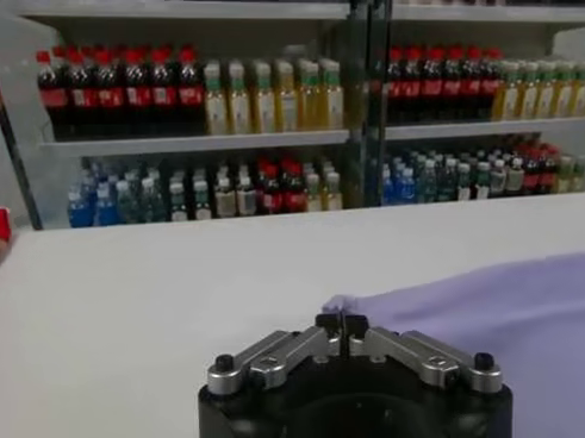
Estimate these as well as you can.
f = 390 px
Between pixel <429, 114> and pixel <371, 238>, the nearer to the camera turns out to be pixel <371, 238>.
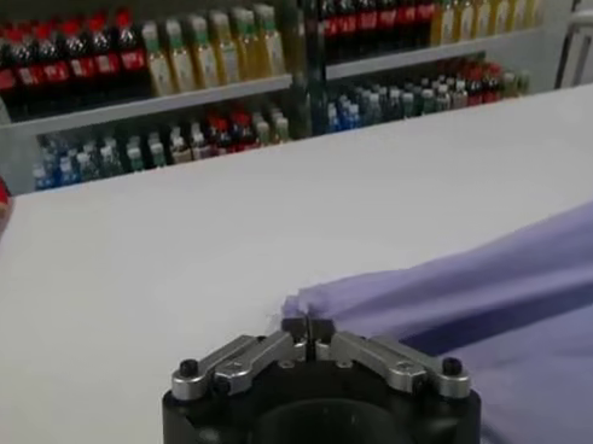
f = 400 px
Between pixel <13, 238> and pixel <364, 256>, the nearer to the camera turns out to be pixel <364, 256>.
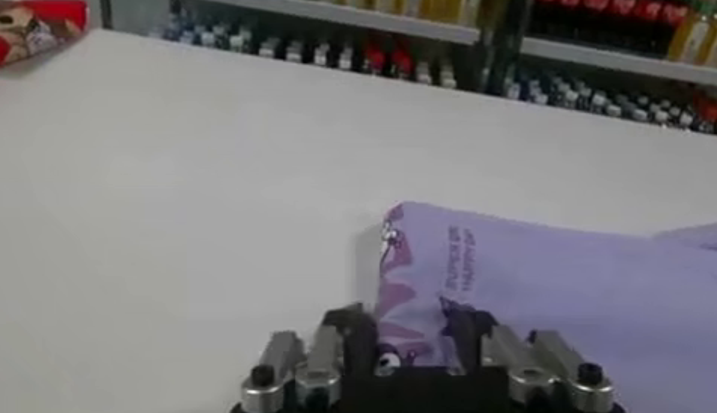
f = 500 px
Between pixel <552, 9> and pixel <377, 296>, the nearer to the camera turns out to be pixel <377, 296>.
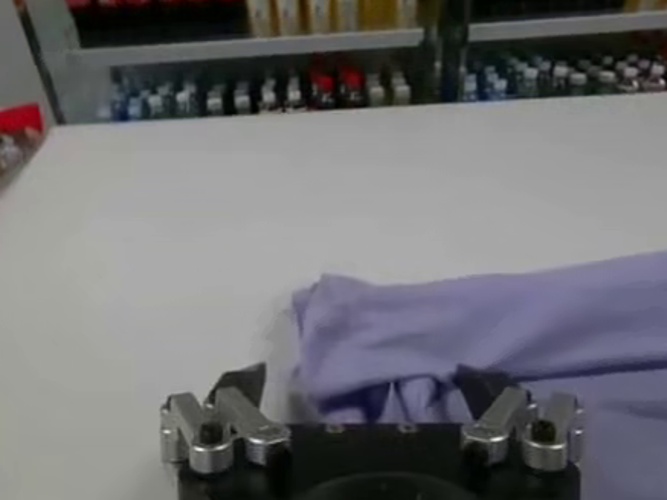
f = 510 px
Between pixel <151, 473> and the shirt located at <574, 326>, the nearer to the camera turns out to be pixel <151, 473>.
